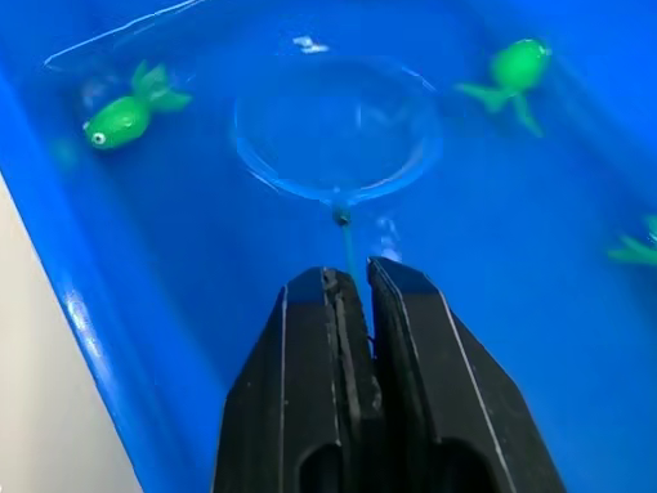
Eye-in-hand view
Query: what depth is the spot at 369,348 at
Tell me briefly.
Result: The camera sees the spot at 369,348 at a depth of 0.069 metres.
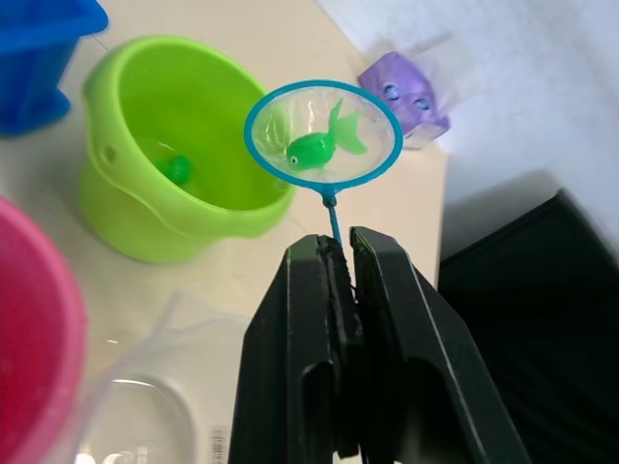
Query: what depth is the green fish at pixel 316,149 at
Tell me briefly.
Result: The camera sees the green fish at pixel 316,149 at a depth of 0.174 metres.
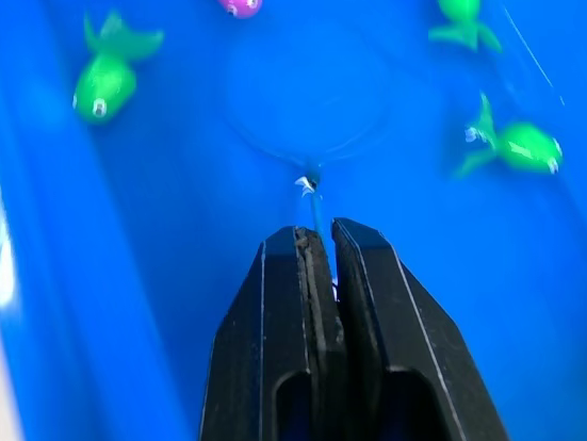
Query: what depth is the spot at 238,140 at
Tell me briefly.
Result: The camera sees the spot at 238,140 at a depth of 0.148 metres.
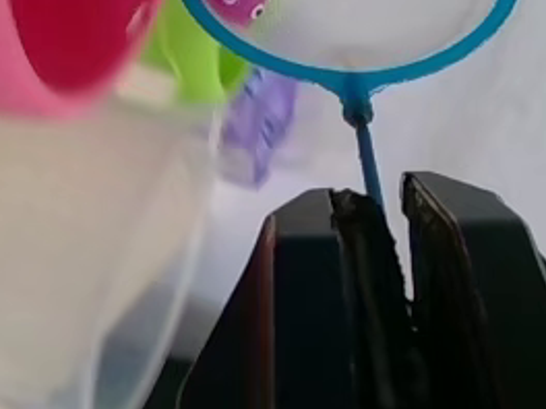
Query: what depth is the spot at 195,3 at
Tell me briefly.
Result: The camera sees the spot at 195,3 at a depth of 0.165 metres.
